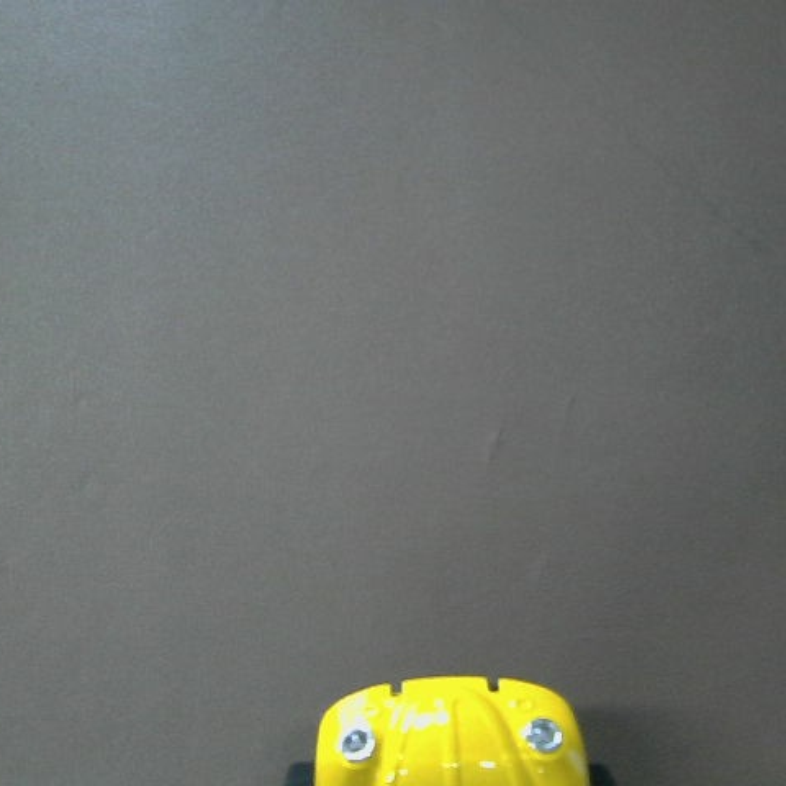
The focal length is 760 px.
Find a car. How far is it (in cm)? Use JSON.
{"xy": [424, 729], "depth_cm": 13.1}
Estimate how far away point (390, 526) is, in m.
0.185
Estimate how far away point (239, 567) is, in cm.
18.4
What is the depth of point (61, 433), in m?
0.191
